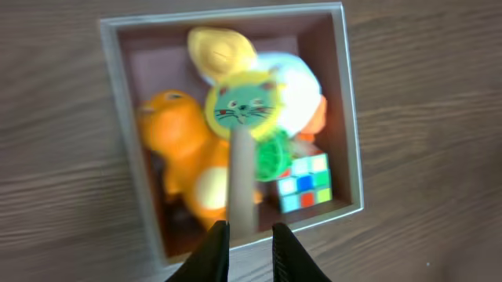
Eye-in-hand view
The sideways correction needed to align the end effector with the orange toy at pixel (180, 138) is 63 mm left.
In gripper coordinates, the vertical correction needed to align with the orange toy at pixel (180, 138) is 25 mm down.
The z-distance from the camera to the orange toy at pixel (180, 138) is 228 mm.
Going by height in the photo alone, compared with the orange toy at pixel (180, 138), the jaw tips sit lower.
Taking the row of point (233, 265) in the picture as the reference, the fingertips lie above it.
